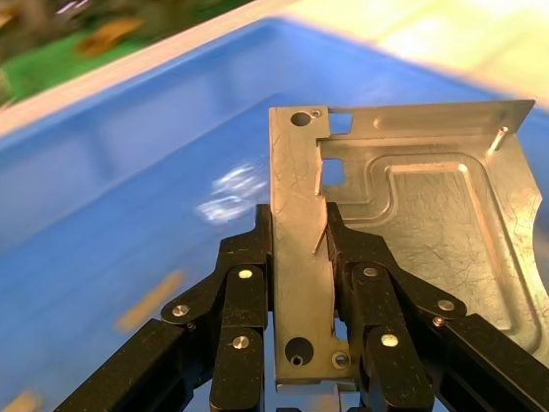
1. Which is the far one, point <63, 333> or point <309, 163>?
point <63, 333>
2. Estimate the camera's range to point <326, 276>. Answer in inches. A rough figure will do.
6
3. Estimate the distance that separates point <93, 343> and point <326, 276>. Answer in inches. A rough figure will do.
7
